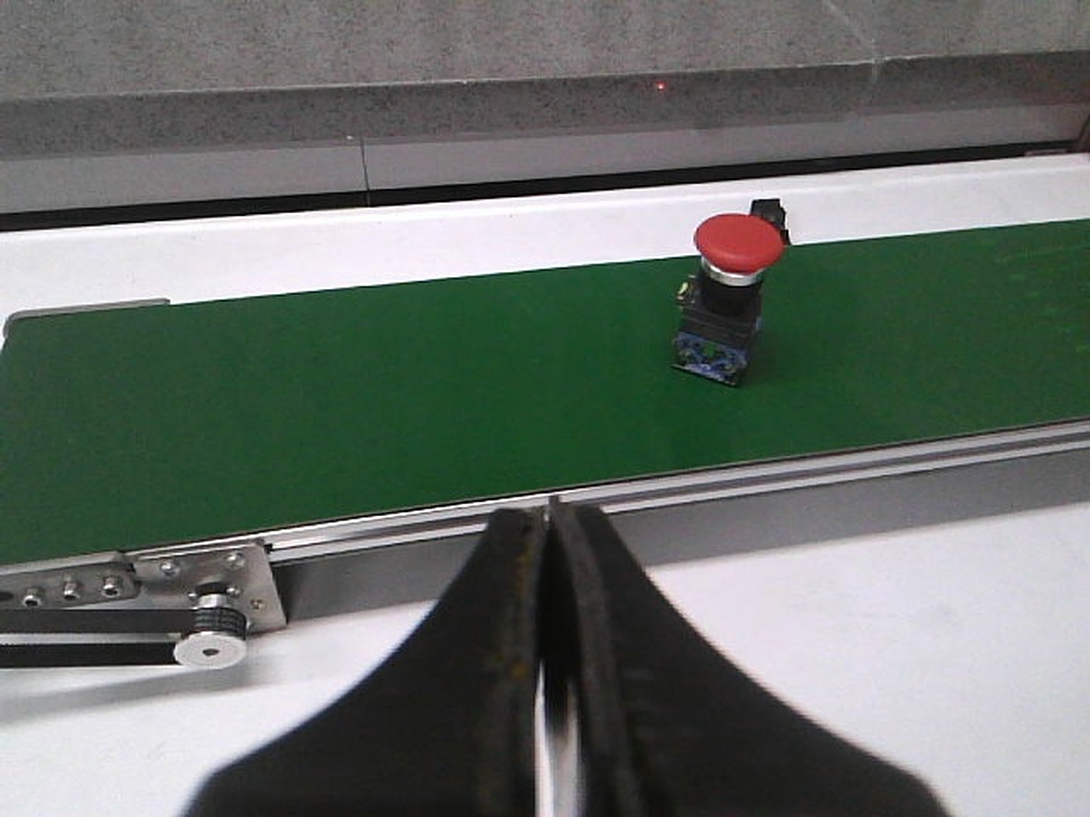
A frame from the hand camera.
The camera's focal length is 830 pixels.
### How far should the jaws open to grab the red button at (736, 242)?
Options: 0.065 meters | 0.037 meters | 0.021 meters | 0.012 meters
0.037 meters

